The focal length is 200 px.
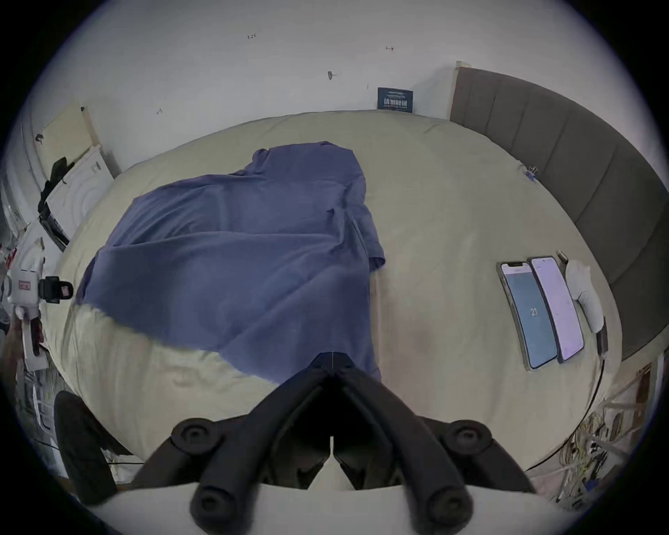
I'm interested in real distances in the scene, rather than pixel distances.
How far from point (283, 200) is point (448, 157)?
37.9 centimetres

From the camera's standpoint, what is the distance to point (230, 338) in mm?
164

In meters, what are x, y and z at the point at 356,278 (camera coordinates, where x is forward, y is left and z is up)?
(0.184, -0.021, -0.010)

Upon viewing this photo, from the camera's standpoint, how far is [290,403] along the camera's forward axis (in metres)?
0.062

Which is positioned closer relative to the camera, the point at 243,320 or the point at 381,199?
the point at 243,320

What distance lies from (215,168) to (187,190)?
4.75 inches

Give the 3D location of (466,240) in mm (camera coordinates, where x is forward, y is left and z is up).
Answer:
(223, -174, 36)

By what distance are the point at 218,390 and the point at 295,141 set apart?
0.529 metres

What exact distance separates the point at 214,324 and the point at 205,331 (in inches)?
0.55

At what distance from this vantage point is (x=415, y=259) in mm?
211

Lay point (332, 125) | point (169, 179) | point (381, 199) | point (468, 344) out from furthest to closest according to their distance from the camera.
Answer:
point (332, 125), point (169, 179), point (381, 199), point (468, 344)

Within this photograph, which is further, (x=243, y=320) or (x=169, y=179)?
(x=169, y=179)

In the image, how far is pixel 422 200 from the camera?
0.269 meters

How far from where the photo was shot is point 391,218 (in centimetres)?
24.8

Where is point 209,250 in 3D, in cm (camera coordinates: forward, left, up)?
(21.2, 15.3, 2.1)

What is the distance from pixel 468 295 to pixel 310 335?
0.169m

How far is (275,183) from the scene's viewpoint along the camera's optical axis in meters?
0.291

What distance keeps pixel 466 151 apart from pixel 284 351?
57.8 cm

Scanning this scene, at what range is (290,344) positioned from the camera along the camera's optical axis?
15.7cm

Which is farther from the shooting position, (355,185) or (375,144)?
(375,144)

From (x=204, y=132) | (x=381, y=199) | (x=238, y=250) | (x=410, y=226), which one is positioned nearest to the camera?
(x=238, y=250)

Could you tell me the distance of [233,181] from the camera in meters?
0.302

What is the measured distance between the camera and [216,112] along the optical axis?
0.684m
